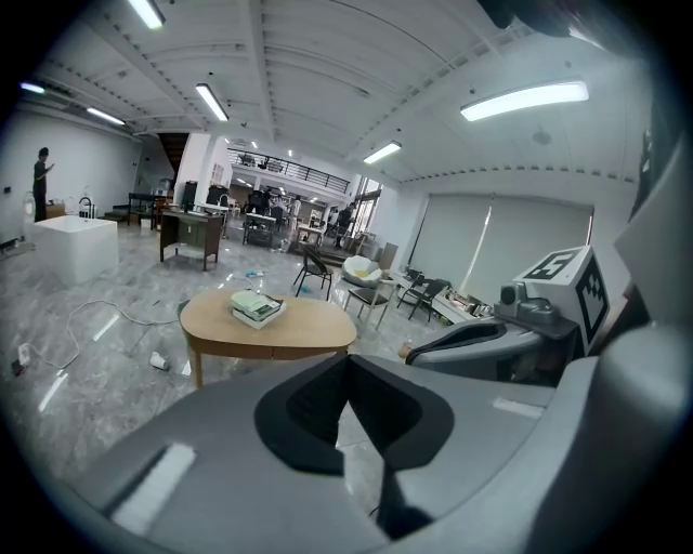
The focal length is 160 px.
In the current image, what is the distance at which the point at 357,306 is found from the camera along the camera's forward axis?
2418 millimetres

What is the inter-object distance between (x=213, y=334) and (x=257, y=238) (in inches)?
155.06

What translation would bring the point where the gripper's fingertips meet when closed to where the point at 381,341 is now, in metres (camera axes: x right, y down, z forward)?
(0.405, 0.711, 1.650)

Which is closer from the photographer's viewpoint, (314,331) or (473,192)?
(314,331)

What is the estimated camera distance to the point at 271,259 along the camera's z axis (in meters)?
3.296

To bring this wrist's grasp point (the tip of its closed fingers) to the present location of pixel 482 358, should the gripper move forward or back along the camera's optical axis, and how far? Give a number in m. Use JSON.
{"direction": "back", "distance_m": 0.026}

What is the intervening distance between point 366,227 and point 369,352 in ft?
14.549

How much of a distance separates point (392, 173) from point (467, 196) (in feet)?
7.072

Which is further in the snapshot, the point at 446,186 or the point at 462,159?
the point at 446,186

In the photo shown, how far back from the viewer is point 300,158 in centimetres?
482.7

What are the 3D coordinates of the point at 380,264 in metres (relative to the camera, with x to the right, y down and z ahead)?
(1.104, -0.307, 5.046)

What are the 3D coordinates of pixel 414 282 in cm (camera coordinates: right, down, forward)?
(125.0, 15.7, 284.1)

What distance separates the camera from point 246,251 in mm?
3267

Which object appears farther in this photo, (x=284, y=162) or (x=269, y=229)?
(x=284, y=162)

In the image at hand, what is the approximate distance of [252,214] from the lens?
3.611 metres

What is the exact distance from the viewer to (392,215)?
15.981ft

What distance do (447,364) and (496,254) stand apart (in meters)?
3.425

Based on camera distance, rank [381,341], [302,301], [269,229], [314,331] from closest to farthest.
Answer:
1. [314,331]
2. [302,301]
3. [381,341]
4. [269,229]

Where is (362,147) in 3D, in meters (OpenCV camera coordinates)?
(0.377, -2.833, 3.111)

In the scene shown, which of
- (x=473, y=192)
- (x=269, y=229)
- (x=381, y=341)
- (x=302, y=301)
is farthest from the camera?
(x=269, y=229)

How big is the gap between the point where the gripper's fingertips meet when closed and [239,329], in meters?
0.814

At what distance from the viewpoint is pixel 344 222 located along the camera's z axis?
5.047 m

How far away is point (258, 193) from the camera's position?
165.25 inches

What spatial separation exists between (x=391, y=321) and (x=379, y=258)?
3204mm

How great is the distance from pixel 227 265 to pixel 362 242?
382.9cm

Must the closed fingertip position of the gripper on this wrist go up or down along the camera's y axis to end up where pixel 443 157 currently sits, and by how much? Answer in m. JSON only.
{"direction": "up", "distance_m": 2.277}

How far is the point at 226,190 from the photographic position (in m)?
3.600
